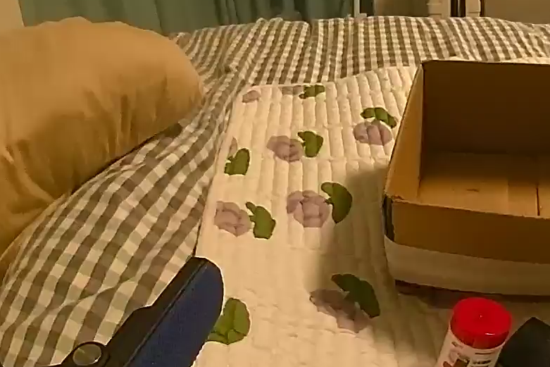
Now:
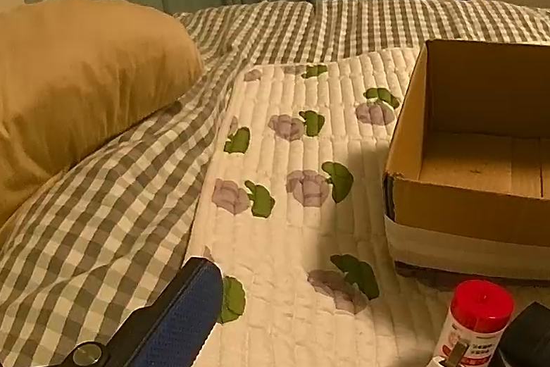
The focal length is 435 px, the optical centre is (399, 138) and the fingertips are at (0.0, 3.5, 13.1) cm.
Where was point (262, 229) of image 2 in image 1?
[264, 251]
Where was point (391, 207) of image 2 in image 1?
[390, 228]
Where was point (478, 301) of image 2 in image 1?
[477, 318]
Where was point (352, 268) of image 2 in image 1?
[353, 287]
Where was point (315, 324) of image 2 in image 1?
[318, 344]
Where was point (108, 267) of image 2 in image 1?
[115, 289]
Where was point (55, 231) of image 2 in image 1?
[61, 254]
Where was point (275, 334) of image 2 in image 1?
[280, 354]
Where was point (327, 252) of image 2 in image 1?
[329, 272]
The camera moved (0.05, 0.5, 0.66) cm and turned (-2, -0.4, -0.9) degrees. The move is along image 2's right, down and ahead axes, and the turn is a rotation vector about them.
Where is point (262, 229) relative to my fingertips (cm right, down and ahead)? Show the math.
In image 1: (264, 251)
Lens distortion: small
Without the rotation = (264, 251) rotated by (2, 0.4, 0.9) degrees = (267, 233)
Disparity in x = 267 - 262 = 5 px, too small to triangulate
Depth by eye ~ 31.2 cm
Right of the camera ~ -10.3 cm
Down from the camera ~ 6.9 cm
Offset = (right, down, depth) - fingertips = (-10.3, 6.9, 31.2) - (0.0, 3.5, 13.1) = (-10.3, 3.4, 18.1) cm
Would the fingertips close on that exact spot? no
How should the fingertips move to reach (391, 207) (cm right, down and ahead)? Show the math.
In image 1: (390, 228)
Lens distortion: small
Without the rotation = (390, 228) rotated by (2, 0.4, 0.9) degrees = (392, 212)
Disparity in y = 212 - 207 = 5 px, too small to triangulate
Depth by eye ~ 28.3 cm
Right of the camera = (x - centre x) * depth / focal length = (391 - 399) * 28.3 / 435 = -0.5 cm
Down from the camera = (y - centre y) * depth / focal length = (207 - 138) * 28.3 / 435 = 4.5 cm
Offset = (right, down, depth) - fingertips = (-0.5, 4.5, 28.3) - (0.0, 3.5, 13.1) = (-0.5, 1.0, 15.2) cm
Would the fingertips close on that exact spot? no
